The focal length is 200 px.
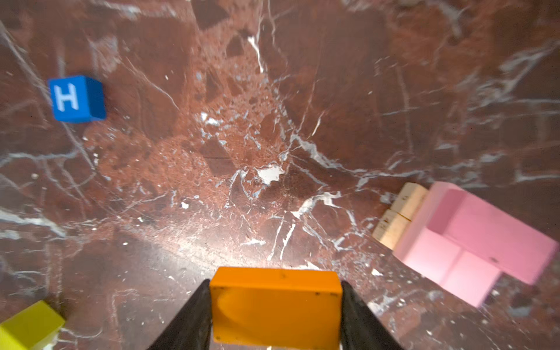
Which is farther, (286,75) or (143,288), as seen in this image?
(143,288)

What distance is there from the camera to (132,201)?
17.3 centimetres

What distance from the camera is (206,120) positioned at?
0.17 m

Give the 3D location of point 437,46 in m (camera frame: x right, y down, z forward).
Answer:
(0.127, -0.094, 0.152)

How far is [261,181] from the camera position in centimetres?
16.6

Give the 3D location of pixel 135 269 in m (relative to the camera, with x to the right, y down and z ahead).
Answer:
(-0.124, 0.078, 0.178)

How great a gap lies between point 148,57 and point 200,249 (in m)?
0.16

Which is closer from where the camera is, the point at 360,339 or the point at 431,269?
the point at 360,339

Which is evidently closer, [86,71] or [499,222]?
[499,222]

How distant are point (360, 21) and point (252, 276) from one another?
0.18 m

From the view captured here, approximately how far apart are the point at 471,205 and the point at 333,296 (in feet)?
0.33

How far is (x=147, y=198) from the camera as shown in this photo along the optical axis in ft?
0.57

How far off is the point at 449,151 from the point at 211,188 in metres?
0.20

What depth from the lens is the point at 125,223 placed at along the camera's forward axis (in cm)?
17.5

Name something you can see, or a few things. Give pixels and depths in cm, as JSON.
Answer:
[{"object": "orange block", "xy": [275, 309], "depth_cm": 8.4}]

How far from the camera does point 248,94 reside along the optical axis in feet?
0.53

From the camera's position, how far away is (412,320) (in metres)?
0.17

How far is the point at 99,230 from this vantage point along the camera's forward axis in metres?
0.18
